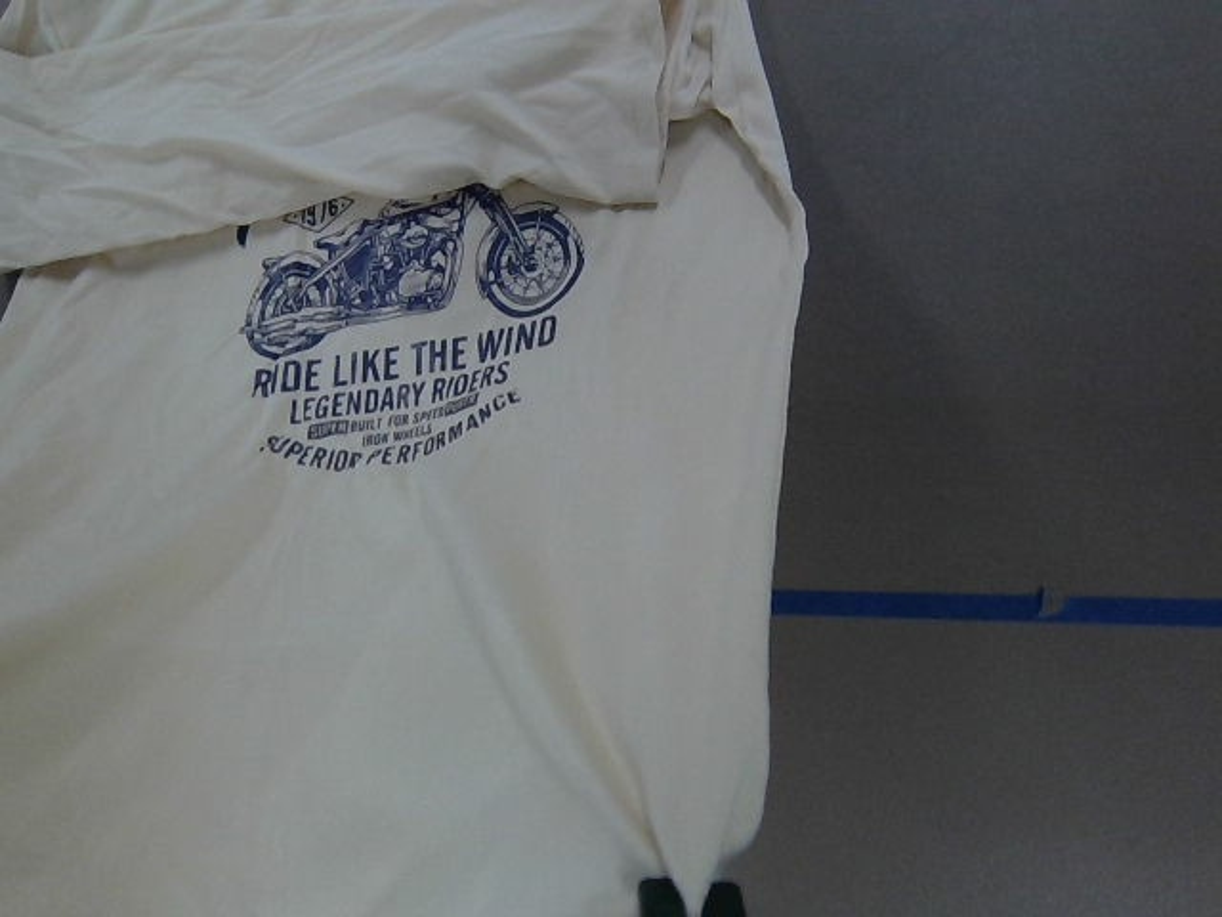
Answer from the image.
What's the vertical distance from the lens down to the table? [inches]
14.4

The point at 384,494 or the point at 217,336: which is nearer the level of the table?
point at 217,336

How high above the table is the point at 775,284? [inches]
1.6

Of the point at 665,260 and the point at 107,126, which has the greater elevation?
point at 665,260

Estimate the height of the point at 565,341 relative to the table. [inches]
1.0

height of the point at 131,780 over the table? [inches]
1.2

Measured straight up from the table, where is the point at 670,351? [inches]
1.7

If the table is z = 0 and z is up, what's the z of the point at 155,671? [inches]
1.2

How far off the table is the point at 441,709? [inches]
2.0

